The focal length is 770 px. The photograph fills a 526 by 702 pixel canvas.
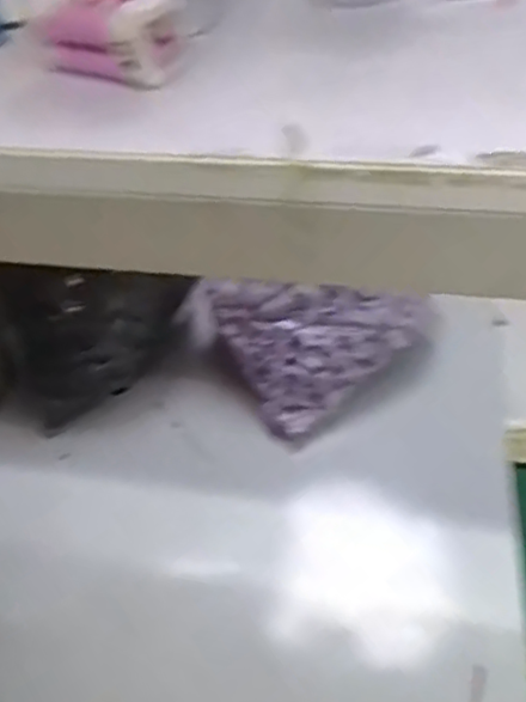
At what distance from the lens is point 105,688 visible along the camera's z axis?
0.636 metres

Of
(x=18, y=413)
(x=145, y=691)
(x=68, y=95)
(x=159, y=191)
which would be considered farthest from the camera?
(x=18, y=413)

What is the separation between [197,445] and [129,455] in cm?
7.1

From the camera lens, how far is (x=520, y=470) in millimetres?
780

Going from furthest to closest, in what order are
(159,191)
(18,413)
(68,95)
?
(18,413) → (68,95) → (159,191)

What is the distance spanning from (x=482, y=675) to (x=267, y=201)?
0.485m

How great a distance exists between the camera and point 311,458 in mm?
798

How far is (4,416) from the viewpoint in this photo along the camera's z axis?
848 millimetres

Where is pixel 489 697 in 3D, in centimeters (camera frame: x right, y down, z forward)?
(17.5, 26.7, 61.9)

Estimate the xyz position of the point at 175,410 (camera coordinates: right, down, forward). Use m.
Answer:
(-0.097, 0.065, 0.854)

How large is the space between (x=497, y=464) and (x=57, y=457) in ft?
1.475

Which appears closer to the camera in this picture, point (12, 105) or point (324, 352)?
point (12, 105)

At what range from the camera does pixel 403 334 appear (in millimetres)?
844

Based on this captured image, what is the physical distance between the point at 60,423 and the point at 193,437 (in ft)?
0.500

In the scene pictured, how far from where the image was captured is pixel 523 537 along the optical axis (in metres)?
0.740

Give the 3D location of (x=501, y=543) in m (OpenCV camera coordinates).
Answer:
(0.220, 0.177, 0.732)

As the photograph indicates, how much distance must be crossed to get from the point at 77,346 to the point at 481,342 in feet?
1.519

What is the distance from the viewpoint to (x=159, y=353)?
33.86 inches

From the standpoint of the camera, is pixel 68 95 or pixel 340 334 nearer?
pixel 68 95

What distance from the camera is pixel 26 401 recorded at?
33.25 inches

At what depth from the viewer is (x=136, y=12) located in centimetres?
31.3

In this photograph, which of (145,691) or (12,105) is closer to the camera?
(12,105)

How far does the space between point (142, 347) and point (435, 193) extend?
590 millimetres
